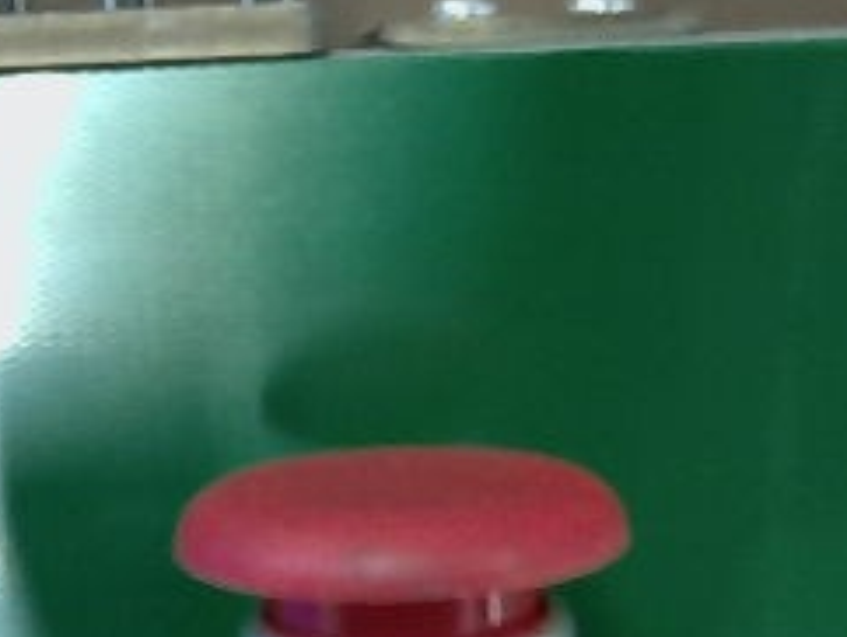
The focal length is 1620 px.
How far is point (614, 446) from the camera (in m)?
0.174
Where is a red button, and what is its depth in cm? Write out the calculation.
Position in the image: (397, 537)
Edges: (176, 549), (621, 549)
Apparent size = 621 - 176 = 445 px
Actual size ~ 4.0 cm
Distance = focal length * actual size / apparent size = 1620 * 4.0 / 445 = 14.6 cm
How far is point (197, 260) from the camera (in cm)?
17.1
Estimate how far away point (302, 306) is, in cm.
17.2
